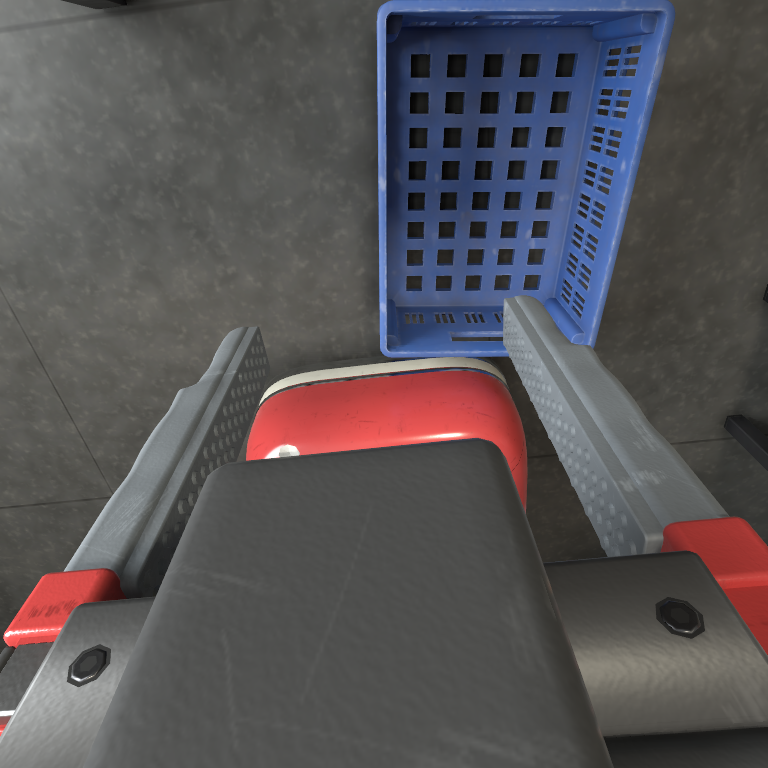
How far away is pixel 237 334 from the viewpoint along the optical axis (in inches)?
6.26

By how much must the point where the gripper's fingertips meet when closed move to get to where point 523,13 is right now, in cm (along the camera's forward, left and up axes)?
(33.4, -14.2, 36.0)

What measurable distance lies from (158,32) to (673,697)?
0.823m

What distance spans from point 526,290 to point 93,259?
0.700 m

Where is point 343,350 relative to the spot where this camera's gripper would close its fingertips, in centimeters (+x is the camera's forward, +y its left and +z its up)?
(71.1, 7.2, 4.3)

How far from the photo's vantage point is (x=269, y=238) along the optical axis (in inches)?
30.46

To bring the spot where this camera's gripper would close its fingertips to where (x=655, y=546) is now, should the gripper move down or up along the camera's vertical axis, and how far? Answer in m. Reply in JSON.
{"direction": "down", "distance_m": 0.042}

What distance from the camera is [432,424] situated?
0.702 metres

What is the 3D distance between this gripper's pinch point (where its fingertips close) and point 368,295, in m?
0.671

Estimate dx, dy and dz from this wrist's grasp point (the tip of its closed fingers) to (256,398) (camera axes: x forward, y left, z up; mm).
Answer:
(-14, 39, -21)

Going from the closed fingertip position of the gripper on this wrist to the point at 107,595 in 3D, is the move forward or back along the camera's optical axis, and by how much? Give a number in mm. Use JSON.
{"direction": "back", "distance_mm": 91}

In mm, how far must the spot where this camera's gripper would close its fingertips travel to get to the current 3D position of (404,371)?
633

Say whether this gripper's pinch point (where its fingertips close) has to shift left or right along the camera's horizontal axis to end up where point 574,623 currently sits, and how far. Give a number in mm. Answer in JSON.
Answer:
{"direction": "right", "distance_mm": 22}

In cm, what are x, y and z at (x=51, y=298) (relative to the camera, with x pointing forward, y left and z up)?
(82.1, 55.3, 14.2)

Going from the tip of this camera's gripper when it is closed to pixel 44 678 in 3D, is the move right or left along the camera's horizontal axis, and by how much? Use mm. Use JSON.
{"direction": "left", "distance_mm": 39}

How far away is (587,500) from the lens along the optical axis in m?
0.101

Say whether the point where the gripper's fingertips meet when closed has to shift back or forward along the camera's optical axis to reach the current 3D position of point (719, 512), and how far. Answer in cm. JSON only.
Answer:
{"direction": "back", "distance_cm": 9.0}

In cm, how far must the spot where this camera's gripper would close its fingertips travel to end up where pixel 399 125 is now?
61.8

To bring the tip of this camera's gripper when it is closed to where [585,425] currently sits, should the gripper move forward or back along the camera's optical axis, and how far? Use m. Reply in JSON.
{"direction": "back", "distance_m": 0.067}

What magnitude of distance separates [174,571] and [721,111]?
0.903 m
